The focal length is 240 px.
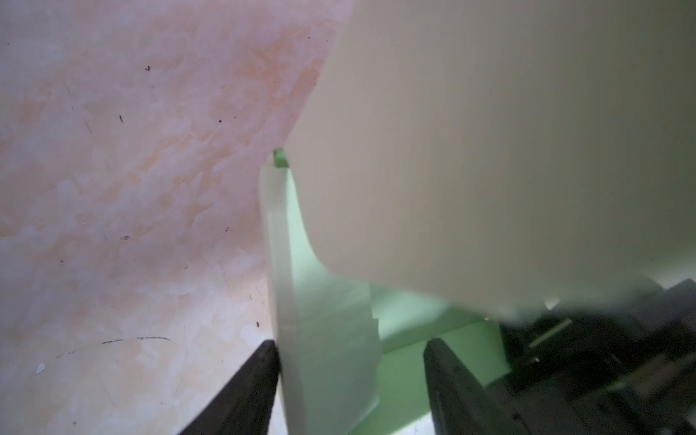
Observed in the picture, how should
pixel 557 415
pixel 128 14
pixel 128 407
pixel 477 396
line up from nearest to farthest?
pixel 477 396, pixel 557 415, pixel 128 407, pixel 128 14

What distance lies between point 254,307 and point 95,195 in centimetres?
15.4

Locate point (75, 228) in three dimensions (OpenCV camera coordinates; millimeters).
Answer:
(-219, 11, 194)

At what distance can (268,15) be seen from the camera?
23.7 centimetres

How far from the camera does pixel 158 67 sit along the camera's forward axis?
0.715 ft

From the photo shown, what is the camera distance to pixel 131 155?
20.6 cm

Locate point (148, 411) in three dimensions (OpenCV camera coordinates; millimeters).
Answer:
(-153, 137, 183)

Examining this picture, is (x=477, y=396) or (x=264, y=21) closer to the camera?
(x=477, y=396)

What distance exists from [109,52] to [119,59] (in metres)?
0.010

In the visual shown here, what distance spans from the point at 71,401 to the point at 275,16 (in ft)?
1.107

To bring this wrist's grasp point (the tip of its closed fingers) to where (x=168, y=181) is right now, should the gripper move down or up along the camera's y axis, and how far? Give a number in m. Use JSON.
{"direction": "up", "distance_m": 0.077}

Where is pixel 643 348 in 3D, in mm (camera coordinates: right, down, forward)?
(104, 45, 88)

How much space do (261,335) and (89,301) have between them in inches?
5.20

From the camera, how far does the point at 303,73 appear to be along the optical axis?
0.233 meters

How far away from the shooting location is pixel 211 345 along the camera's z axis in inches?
7.62

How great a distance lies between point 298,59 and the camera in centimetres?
23.4

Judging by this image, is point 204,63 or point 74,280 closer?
point 74,280

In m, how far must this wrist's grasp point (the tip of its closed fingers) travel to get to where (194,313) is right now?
0.163

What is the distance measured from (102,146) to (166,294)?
0.128 meters

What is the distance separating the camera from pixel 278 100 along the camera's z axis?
22.6 centimetres

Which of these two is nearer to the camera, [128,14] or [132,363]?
[132,363]

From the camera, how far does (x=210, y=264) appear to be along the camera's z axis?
20.1 centimetres

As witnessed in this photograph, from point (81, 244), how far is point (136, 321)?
0.237 feet

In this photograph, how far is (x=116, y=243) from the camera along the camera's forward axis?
0.641ft

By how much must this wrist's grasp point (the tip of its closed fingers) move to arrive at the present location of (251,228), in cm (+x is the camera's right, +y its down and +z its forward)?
(-8.5, -4.0, 11.5)

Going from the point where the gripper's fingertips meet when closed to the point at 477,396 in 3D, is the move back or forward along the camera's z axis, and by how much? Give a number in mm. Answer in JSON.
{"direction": "back", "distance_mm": 27}

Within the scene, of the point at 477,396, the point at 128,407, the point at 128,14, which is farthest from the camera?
the point at 128,14
